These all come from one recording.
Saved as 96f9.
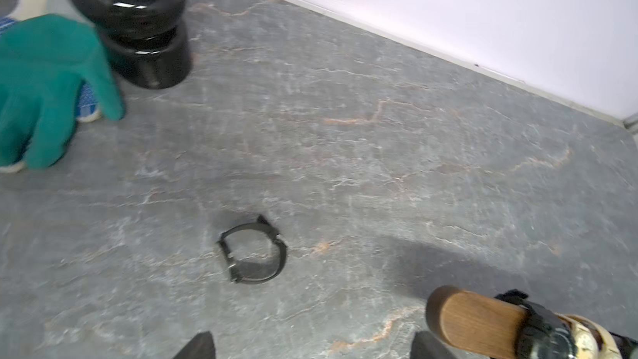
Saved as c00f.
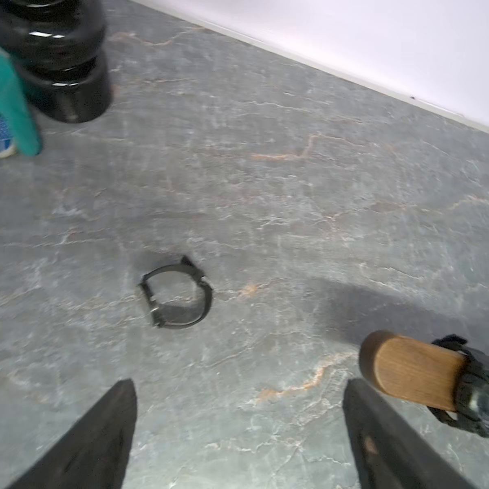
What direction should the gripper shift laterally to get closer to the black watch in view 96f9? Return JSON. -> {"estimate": "right"}
